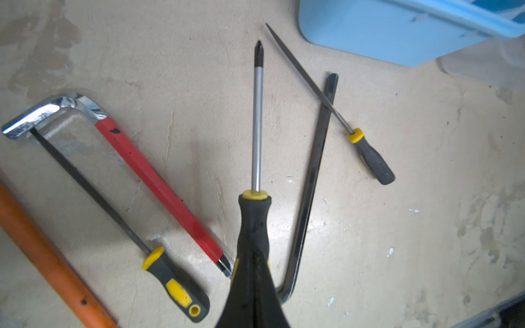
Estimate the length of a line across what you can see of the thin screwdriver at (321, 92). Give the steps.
Physical size ≈ 17.5 cm
Edge pixels: (268, 24), (390, 182)
Size in pixels = sqrt((390 - 268)^2 + (182 - 24)^2) = 200 px
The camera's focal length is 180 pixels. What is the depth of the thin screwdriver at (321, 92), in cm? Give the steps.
Depth = focal length * physical size / size in pixels = 180 * 17.5 / 200 = 15.8 cm
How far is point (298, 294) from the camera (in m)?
0.17
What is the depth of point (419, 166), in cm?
20.0
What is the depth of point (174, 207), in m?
0.14
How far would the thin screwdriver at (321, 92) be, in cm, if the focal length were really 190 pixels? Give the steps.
Depth = focal length * physical size / size in pixels = 190 * 17.5 / 200 = 16.6 cm
